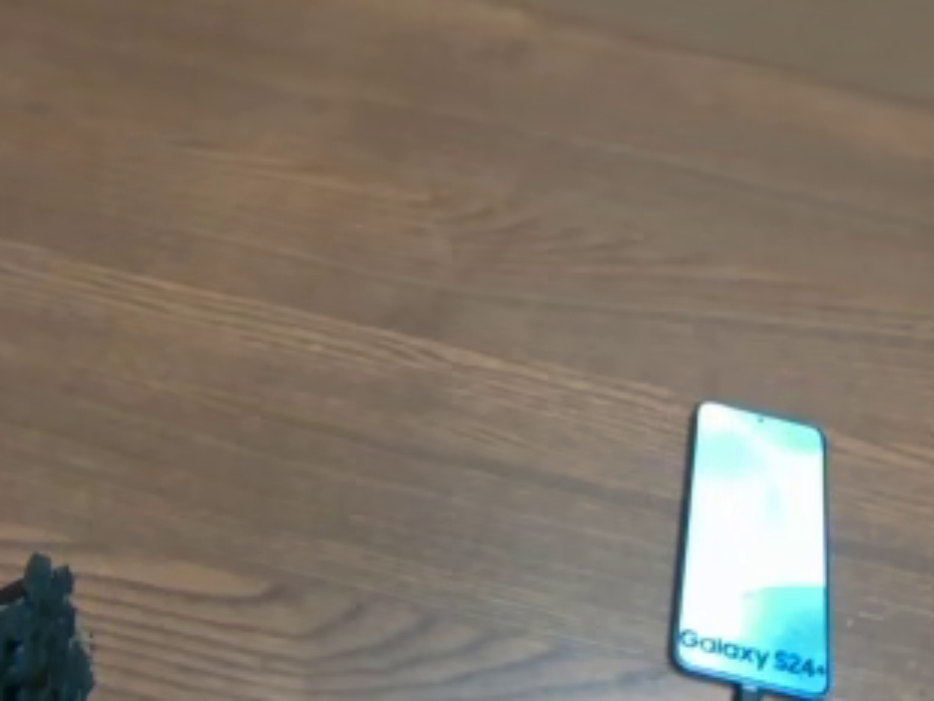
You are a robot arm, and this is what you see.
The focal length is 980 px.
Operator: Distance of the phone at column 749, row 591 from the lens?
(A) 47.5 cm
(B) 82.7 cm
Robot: A
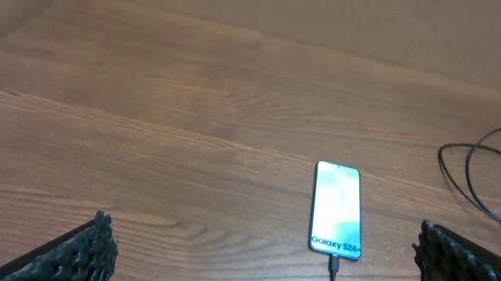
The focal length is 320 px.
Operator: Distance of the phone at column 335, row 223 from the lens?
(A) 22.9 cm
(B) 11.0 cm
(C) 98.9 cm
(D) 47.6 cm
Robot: D
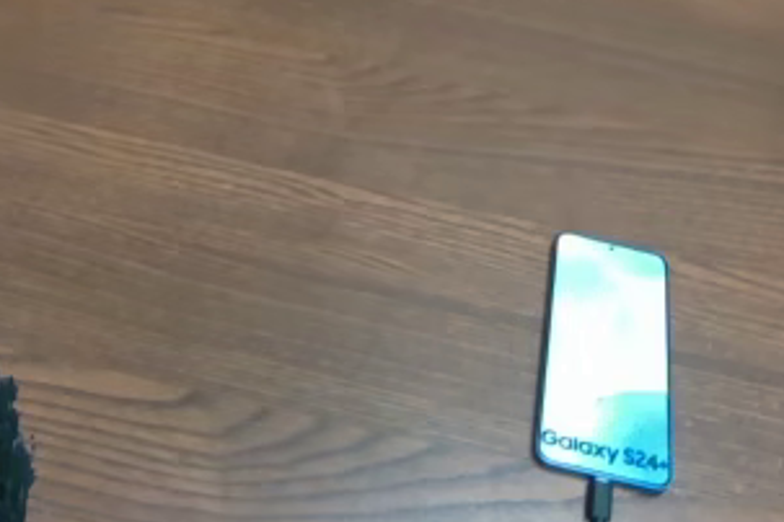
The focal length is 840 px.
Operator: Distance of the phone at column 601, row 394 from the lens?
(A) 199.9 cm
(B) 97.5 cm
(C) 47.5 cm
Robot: C
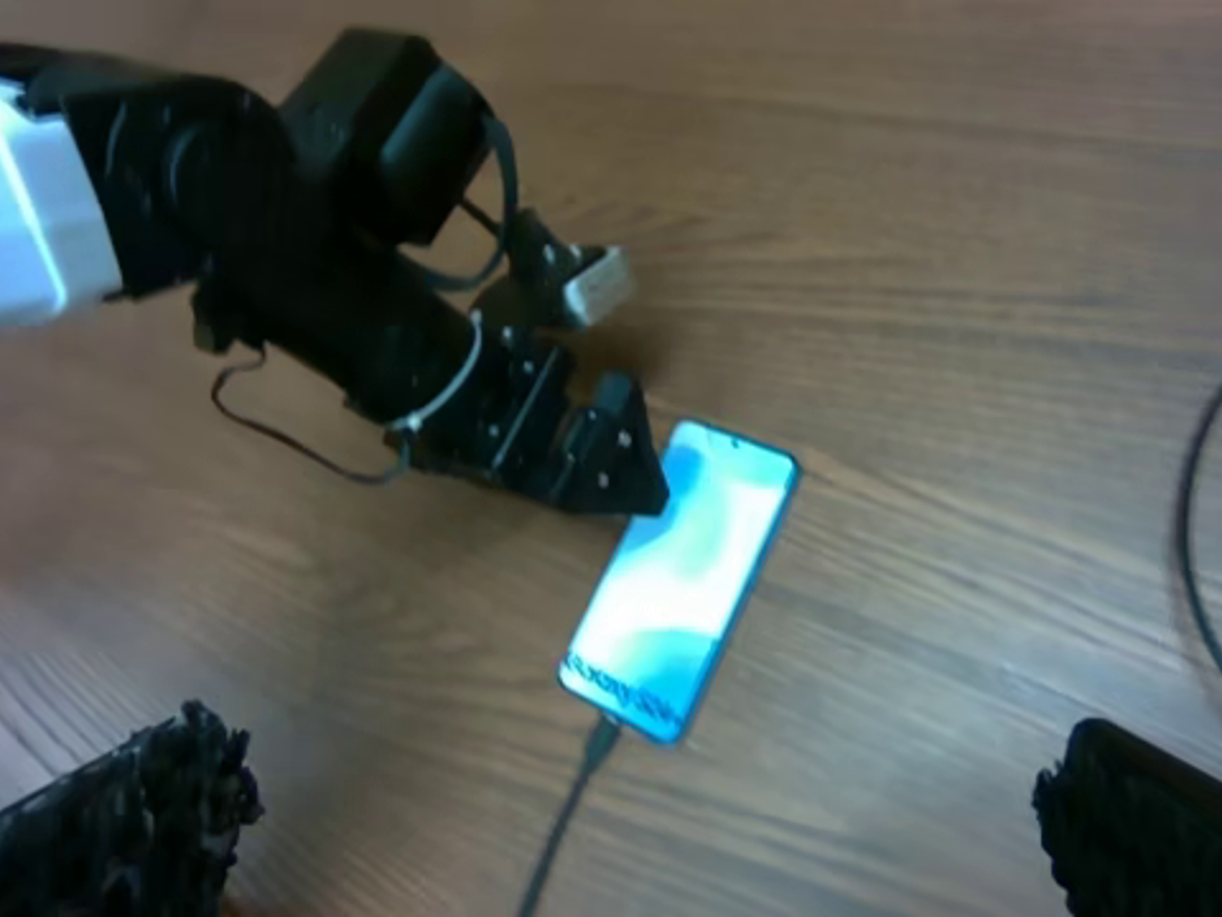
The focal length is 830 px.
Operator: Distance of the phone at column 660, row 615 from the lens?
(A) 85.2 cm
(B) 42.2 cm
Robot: B
